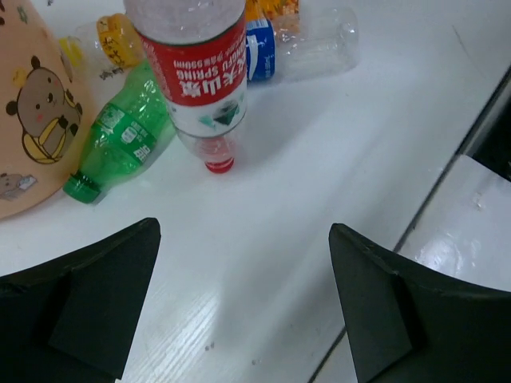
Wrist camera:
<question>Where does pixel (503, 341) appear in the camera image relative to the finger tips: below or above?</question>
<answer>below</answer>
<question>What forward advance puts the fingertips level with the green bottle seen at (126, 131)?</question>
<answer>15.1 cm</answer>
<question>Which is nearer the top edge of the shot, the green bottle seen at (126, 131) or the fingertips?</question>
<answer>the green bottle seen at (126, 131)</answer>
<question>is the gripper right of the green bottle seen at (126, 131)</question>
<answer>yes</answer>
